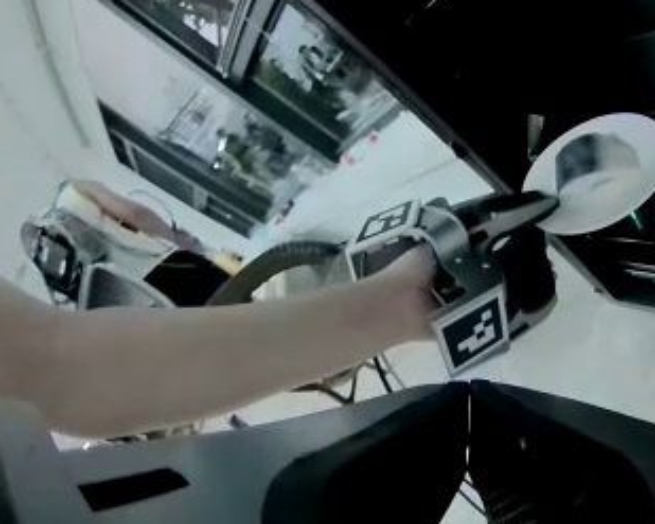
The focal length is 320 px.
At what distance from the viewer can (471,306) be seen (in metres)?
0.191

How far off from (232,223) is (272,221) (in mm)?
1035

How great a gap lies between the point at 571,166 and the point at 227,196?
9.625 feet

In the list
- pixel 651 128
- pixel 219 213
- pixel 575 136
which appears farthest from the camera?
pixel 219 213

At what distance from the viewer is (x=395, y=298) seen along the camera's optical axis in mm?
220

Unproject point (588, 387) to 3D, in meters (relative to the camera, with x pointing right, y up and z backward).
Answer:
(0.500, -0.282, -0.492)

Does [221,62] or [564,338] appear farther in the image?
[221,62]

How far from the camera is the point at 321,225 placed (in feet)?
5.922

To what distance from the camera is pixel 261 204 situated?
9.661 ft

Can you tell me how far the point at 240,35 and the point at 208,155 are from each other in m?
1.421

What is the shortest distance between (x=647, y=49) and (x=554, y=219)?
0.299 meters

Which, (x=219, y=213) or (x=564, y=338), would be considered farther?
(x=219, y=213)

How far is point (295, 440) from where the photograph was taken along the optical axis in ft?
0.257

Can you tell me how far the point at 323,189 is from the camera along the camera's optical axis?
1.682 metres

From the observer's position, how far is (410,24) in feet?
0.826

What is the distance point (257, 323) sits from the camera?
0.738ft

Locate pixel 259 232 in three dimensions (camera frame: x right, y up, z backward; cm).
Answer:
(-60.9, 25.7, -305.1)

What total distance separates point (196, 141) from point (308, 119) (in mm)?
1133

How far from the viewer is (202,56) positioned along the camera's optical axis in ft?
4.444

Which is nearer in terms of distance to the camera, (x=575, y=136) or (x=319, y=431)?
(x=319, y=431)

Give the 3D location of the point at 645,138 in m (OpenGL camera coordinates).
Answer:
(0.258, 0.105, -0.167)

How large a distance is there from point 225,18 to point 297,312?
1.398m

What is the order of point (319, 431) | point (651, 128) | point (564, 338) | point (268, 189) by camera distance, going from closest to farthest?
point (319, 431), point (651, 128), point (564, 338), point (268, 189)
